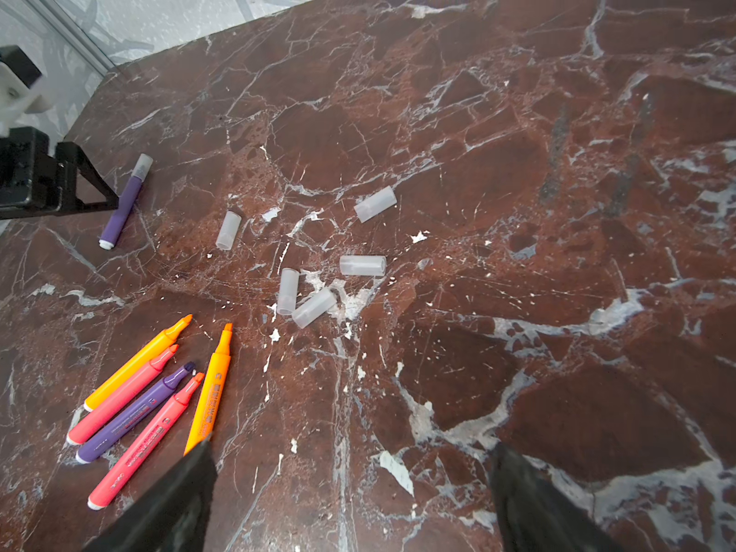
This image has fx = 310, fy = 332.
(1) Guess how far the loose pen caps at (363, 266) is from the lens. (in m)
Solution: About 0.249 m.
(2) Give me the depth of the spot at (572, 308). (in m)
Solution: About 0.207 m.
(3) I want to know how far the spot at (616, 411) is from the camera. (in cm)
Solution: About 18.0 cm.
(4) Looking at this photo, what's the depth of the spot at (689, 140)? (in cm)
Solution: About 22.9 cm.
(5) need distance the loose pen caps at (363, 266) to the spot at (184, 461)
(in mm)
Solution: About 183 mm.
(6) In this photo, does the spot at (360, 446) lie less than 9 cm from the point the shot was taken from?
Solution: No.
